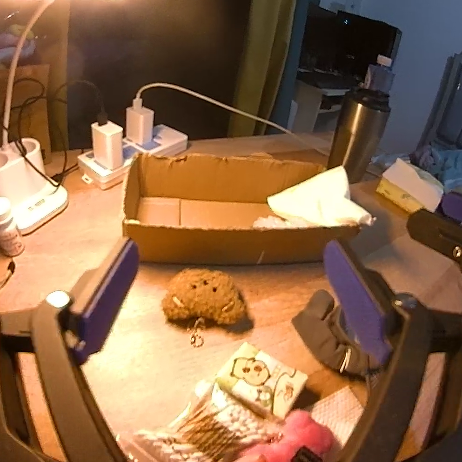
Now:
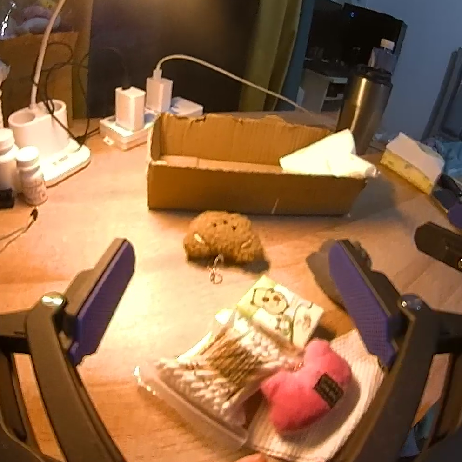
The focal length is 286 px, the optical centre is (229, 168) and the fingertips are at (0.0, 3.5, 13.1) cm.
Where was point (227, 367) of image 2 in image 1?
[205, 442]
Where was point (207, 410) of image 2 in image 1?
out of view
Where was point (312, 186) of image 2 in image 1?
[301, 237]
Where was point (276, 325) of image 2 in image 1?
[256, 396]
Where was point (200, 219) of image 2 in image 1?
[179, 279]
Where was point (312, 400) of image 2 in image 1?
out of view
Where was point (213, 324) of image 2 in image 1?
[191, 396]
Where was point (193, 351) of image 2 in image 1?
[171, 426]
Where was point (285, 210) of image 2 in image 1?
[273, 259]
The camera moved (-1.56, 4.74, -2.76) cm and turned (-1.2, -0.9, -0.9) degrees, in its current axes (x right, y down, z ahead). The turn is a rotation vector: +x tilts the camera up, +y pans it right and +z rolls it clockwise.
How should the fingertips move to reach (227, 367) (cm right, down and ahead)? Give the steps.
Same point in image 1: (205, 442)
Lens distortion: too large to triangulate
Estimated depth ≈ 15.1 cm
Right of the camera ≈ -0.2 cm
Down from the camera ≈ 12.8 cm
Offset = (right, down, depth) - fingertips = (-0.2, 12.8, 15.1) - (0.0, 3.5, 13.1) = (-0.2, 9.3, 2.0) cm
Would closing now pinch that exact spot? no
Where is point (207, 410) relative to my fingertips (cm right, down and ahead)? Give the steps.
Same point in image 1: out of view, so can't triangulate
Estimated depth ≈ 13.2 cm
Right of the camera ≈ -1.4 cm
Down from the camera ≈ 15.4 cm
Offset = (right, down, depth) - fingertips = (-1.4, 15.4, 13.2) - (0.0, 3.5, 13.1) = (-1.4, 11.9, 0.1) cm
Would closing now pinch that exact spot? no
